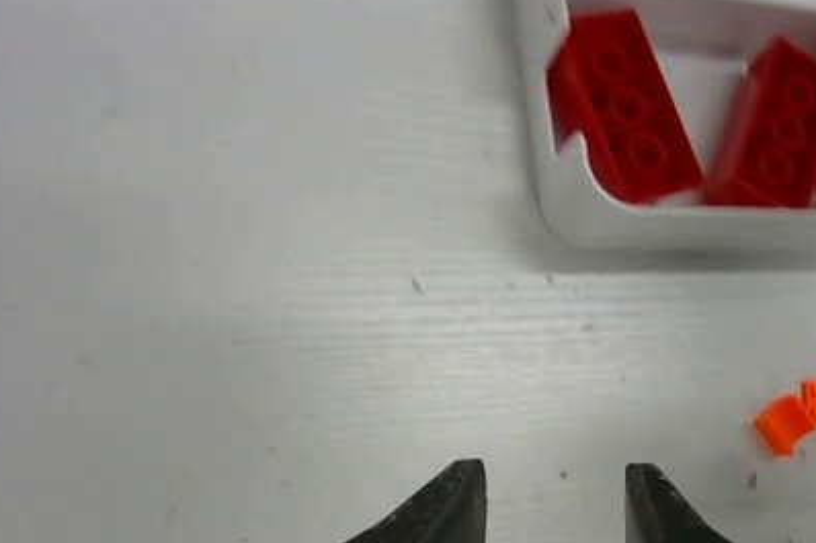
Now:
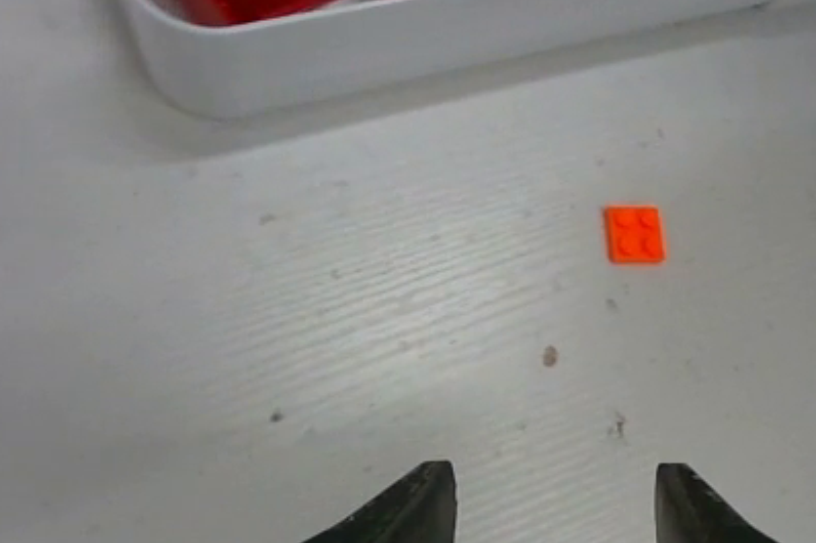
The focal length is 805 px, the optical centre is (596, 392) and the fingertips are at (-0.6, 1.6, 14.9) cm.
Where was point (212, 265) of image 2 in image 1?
[546, 351]
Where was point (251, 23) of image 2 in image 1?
[642, 205]
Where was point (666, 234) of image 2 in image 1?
out of view
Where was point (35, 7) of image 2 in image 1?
[480, 143]
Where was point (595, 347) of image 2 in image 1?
[784, 482]
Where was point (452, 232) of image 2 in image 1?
[705, 369]
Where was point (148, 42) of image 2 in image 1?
[554, 187]
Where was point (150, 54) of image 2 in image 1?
[550, 193]
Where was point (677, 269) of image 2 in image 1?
out of view
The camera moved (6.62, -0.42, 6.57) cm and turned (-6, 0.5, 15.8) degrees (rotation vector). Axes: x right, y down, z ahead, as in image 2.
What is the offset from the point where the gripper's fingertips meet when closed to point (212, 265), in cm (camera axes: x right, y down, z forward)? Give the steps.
In image 1: (546, 351)
Lens distortion: small
Without the rotation = (546, 351) rotated by (6, -0.5, -15.8) degrees = (517, 283)
Parallax in x = 517 - 212 = 305 px
Pixels from centre = 517 - 596 = -79 px
Depth = (focal length × move right - pixels from centre × move ahead) / parallax = (805 × 6.62 - (-79) × 6.57) / 305 = (5329.1 - (-519.03)) / 305 = 5848.13 / 305 = 19.2 cm
Right of the camera ≈ -9.3 cm
Down from the camera ≈ -3.1 cm
From the fingertips = (right, down, depth) - fingertips = (-9.3, -3.1, 19.2) - (-0.6, 1.6, 14.9) = (-8.7, -4.7, 4.3) cm
Would closing now pinch that exact spot? no
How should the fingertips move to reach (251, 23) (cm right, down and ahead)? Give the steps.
In image 1: (642, 205)
Lens distortion: small
Without the rotation = (642, 205) rotated by (6, -0.5, -15.8) degrees = (570, 110)
Parallax in x = 570 - 251 = 319 px
Pixels from centre = 570 - 596 = -26 px
Depth = (focal length × move right - pixels from centre × move ahead) / parallax = (805 × 6.62 - (-26) × 6.57) / 319 = (5329.1 - (-170.82)) / 319 = 5499.92 / 319 = 17.2 cm
Right of the camera ≈ -7.5 cm
Down from the camera ≈ -8.0 cm
From the fingertips = (right, down, depth) - fingertips = (-7.5, -8.0, 17.2) - (-0.6, 1.6, 14.9) = (-6.9, -9.6, 2.3) cm
Would closing now pinch that exact spot? no
